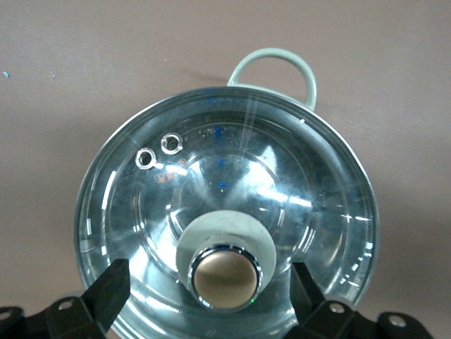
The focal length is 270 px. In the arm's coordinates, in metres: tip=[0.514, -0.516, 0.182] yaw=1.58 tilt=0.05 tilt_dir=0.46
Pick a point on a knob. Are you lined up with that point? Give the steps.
Knob: pixel (225, 278)
Going straight down, the gripper lands at: (210, 276)
Error right in the image ≈ 0.009 m
Error up in the image ≈ -0.001 m
Image right, in the arm's axes = (cos(yaw), sin(yaw)) = (cos(1.58), sin(1.58)) = (-0.009, 1.000)
Image up, in the arm's axes = (-sin(yaw), cos(yaw)) = (-1.000, -0.009)
Move = error right * image right + error up * image up = 0.009 * (-0.009, 1.000) + (-0.001) * (-1.000, -0.009) = (0.001, 0.009) m
Goal = tip + move = (0.514, -0.516) + (0.001, 0.009) = (0.515, -0.507) m
Distance to move = sqrt(0.001^2 + 0.009^2) = 0.009 m
Lined up (within 0.02 m)? 0.009 < 0.02, so yes
